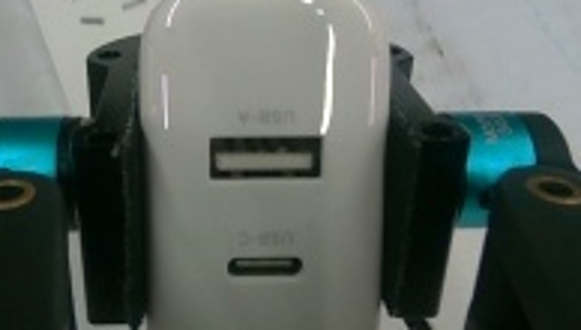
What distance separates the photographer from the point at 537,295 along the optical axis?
0.070 m

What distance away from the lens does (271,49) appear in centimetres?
9.1

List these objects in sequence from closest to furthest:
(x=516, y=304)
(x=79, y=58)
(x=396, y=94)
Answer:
(x=516, y=304)
(x=396, y=94)
(x=79, y=58)

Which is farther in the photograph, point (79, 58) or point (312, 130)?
point (79, 58)

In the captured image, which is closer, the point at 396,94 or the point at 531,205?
the point at 531,205

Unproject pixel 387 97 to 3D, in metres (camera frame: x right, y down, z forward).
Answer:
(0.013, -0.010, 0.096)

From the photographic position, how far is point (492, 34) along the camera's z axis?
236mm

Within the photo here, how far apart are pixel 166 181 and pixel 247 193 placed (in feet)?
0.038

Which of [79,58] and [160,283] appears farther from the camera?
[79,58]

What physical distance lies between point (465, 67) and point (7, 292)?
195 mm

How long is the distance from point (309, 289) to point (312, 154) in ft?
0.065

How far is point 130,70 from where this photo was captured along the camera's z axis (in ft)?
0.332

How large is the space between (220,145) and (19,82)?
157mm

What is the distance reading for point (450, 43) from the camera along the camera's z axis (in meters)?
0.233

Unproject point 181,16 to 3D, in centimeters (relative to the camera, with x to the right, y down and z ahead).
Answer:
(-1.5, -2.1, 8.9)

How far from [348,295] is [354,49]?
3.6cm

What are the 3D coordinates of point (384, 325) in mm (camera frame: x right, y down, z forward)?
(21, 37, 158)

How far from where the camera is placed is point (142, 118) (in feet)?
0.298

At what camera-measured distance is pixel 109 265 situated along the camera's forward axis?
0.087 meters

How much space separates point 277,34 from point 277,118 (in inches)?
0.46

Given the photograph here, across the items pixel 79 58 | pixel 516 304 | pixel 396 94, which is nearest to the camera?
pixel 516 304

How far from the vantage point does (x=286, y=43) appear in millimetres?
91

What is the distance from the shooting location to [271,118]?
9.2 centimetres
